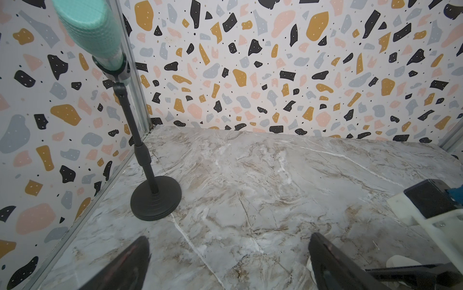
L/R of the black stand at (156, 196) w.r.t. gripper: left
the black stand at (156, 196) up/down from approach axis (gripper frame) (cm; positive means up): -17
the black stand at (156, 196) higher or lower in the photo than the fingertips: higher
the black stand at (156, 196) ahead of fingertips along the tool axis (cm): 24
